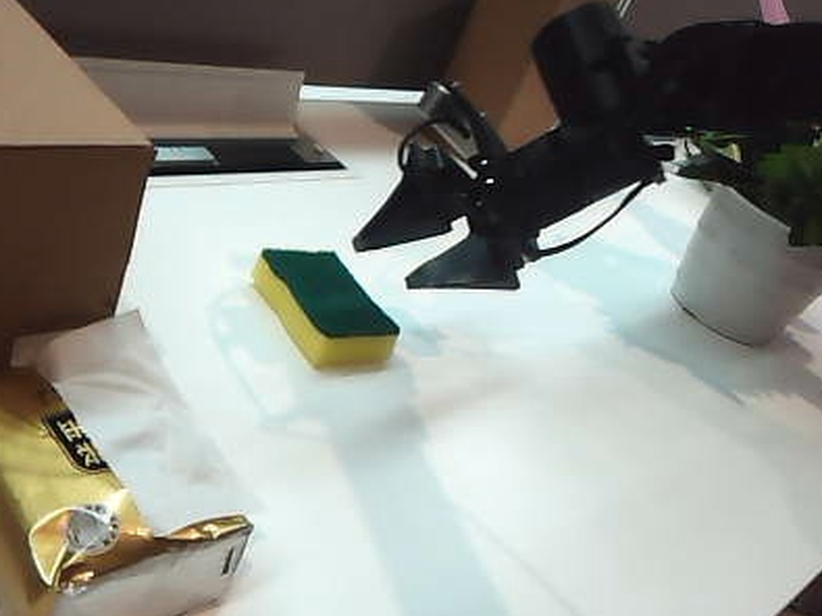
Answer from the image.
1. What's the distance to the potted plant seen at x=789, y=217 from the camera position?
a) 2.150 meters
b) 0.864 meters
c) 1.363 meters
b)
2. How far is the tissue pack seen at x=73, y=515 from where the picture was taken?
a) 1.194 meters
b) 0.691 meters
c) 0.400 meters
c)
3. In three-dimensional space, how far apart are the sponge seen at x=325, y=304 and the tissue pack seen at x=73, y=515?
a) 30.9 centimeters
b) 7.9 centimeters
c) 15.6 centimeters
a)
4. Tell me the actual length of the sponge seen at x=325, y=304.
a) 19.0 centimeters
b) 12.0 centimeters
b)
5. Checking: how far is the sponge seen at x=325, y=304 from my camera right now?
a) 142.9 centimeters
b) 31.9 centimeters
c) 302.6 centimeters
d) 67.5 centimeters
d)
